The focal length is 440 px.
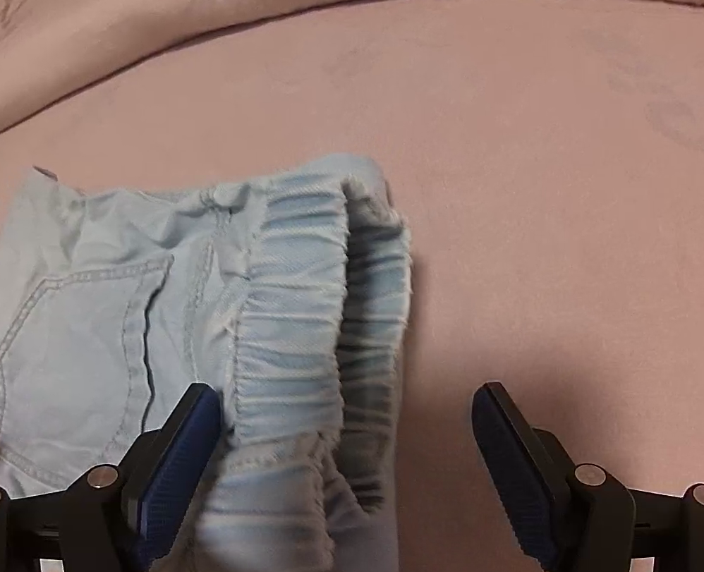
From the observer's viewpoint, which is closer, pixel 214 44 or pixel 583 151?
pixel 583 151

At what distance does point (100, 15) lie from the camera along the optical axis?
29.0cm

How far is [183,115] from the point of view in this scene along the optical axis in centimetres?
26.5

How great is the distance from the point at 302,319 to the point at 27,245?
169mm

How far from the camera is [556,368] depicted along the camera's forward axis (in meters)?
0.136

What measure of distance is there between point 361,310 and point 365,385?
25mm

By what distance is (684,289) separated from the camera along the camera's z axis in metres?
0.137

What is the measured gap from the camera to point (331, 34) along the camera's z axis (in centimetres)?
27.5

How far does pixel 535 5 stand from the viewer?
0.824 feet

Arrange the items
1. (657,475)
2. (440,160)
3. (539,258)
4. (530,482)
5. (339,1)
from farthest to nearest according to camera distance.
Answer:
(339,1) → (440,160) → (539,258) → (657,475) → (530,482)

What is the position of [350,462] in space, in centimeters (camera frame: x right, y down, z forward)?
(0.0, 4.9, 11.3)

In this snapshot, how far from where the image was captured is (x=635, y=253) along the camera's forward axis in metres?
0.150

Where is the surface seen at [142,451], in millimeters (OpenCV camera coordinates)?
(-45, 36, 81)

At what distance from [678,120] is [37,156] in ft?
1.580

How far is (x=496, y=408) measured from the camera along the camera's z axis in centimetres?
9.7

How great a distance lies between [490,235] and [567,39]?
0.570 feet

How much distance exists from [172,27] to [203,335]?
308 mm

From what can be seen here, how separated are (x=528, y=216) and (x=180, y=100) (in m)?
0.248

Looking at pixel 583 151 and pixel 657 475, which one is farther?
pixel 583 151

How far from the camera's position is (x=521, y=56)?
0.737 feet

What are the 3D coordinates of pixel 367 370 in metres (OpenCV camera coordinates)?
(0.005, 0.026, 0.131)

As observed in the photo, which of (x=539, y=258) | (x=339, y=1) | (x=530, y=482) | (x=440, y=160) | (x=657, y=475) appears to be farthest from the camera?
(x=339, y=1)

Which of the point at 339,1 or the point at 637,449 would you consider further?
the point at 339,1
